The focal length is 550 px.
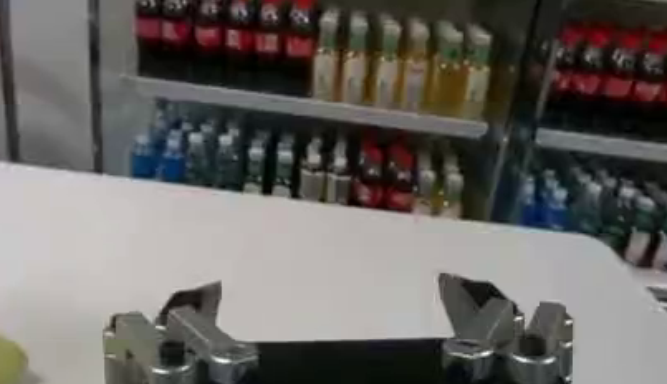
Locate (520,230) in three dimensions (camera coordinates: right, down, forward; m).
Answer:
(0.213, 0.044, 0.630)

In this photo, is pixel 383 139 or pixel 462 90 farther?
pixel 383 139

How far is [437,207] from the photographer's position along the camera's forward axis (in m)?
1.403

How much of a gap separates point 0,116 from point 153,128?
923mm

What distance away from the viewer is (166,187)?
61.2 cm

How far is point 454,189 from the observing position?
1.380 m

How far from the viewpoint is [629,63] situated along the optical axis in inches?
50.15

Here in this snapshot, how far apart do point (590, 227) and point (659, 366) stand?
1062 mm

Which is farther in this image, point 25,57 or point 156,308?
point 25,57

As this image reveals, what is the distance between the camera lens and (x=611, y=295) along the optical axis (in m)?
0.522

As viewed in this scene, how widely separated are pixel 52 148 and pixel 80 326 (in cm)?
188.3

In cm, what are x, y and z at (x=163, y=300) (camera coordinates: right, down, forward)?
(-13.3, 8.4, 42.7)

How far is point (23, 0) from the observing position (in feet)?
5.988

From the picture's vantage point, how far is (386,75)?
1.291 meters

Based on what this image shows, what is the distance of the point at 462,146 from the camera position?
1.507 meters

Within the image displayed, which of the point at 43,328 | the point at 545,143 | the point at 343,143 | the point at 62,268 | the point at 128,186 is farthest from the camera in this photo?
the point at 343,143

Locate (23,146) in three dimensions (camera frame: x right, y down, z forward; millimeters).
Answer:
(-1174, -173, 2034)

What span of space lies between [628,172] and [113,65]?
1389 millimetres

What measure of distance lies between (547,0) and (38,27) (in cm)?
164.8

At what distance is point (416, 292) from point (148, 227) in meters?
0.261

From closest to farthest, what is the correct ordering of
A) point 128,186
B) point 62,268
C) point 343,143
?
point 62,268 → point 128,186 → point 343,143

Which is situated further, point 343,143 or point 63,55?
point 63,55

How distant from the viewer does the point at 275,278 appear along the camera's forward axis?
474 mm
